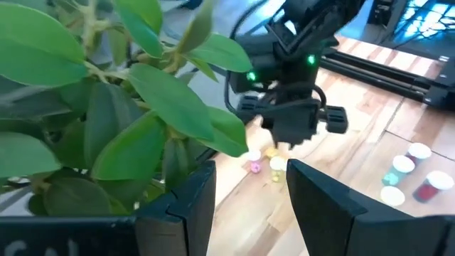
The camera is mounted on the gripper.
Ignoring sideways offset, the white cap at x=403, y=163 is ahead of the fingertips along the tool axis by 22.4 centimeters.
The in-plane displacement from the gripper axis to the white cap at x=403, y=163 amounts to 26.3 centimeters right and 11.7 centimeters down.
